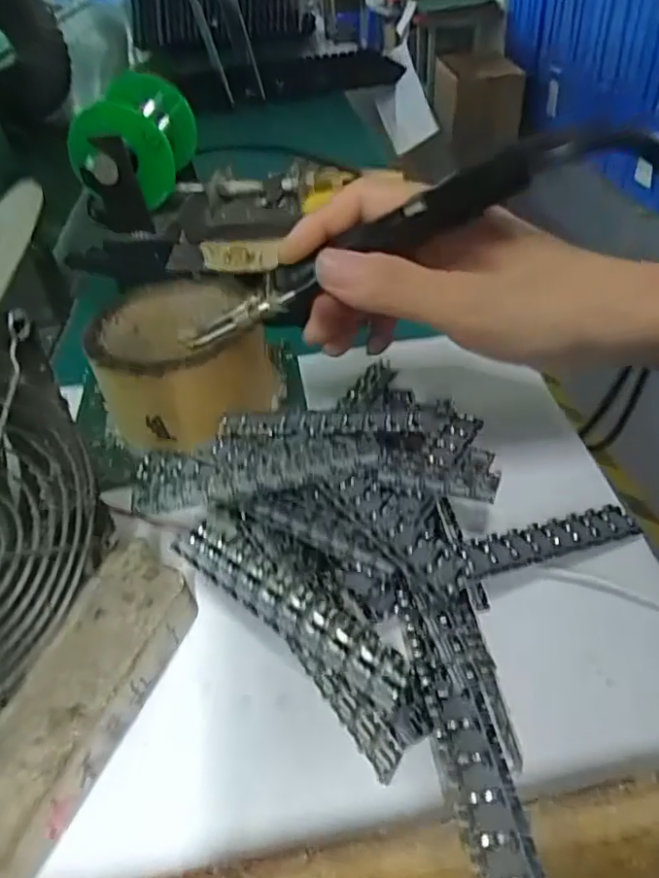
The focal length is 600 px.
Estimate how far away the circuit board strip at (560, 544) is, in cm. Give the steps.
Edges: (465, 562), (630, 517)
Physical size ~ 7.3 cm
Apparent size = sqrt((630 - 465)**2 + (562 - 517)**2) = 171 px
Distance from the camera = focal length * physical size / apparent size = 600 * 7.3 / 171 = 25.6 cm
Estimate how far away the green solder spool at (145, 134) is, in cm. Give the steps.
Edges: (131, 70), (82, 180)
Physical size ~ 8.2 cm
Apparent size = sqrt((131 - 82)**2 + (180 - 70)**2) = 120 px
Distance from the camera = focal length * physical size / apparent size = 600 * 8.2 / 120 = 41.0 cm
